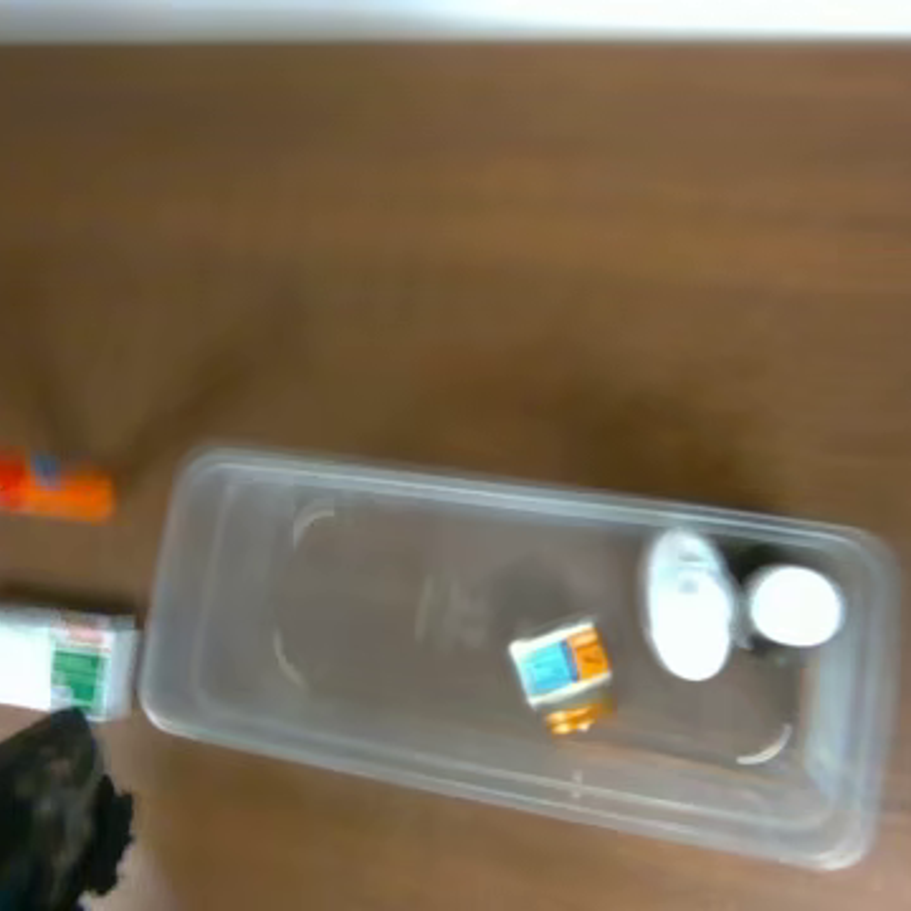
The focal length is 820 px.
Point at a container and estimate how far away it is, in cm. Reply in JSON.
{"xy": [358, 578], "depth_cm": 47.2}
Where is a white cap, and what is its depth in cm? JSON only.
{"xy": [795, 603], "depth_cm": 31.6}
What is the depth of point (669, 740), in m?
0.426
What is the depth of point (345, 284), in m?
0.506
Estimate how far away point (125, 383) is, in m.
0.528
